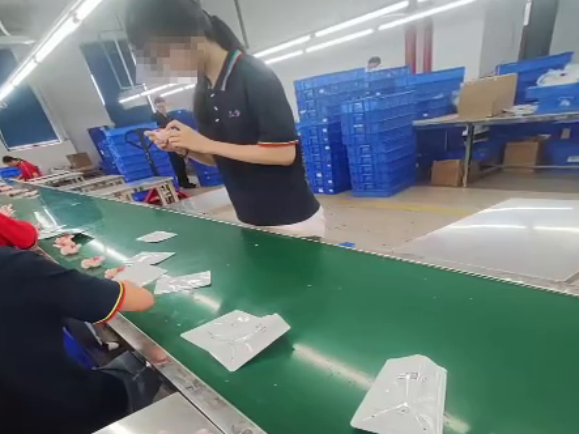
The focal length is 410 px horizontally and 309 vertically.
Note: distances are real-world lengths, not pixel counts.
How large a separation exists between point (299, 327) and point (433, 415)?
83.0 centimetres

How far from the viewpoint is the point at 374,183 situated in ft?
13.371

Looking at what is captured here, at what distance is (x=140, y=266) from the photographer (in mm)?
1152

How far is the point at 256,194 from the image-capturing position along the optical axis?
1.322 m

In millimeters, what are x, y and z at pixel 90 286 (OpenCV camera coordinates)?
(-367, 167, 715)

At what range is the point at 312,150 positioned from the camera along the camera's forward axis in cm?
428.7

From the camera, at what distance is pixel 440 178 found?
4338 millimetres

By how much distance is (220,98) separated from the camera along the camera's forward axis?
4.131 feet

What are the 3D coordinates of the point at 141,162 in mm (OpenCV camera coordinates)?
(-1637, -741, 4790)

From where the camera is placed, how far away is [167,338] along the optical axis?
74.0 cm

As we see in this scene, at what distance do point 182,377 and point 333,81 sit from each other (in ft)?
12.613

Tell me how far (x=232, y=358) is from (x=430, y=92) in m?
4.316

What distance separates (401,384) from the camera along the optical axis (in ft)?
1.561

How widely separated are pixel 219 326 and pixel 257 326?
0.092 metres

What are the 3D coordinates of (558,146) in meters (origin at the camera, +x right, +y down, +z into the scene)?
(2.387, -0.754, 4.234)

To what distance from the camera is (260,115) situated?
1.193m
